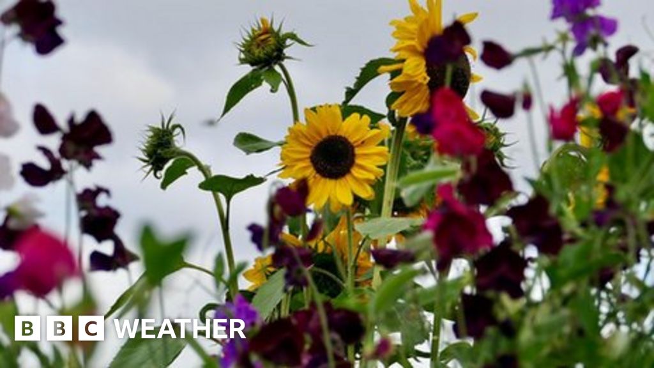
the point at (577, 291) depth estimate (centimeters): 147.1
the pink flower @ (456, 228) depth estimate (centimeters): 141.3
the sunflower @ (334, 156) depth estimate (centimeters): 255.7
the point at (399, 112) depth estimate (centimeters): 239.8
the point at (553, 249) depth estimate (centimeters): 146.7
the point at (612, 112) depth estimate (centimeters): 153.9
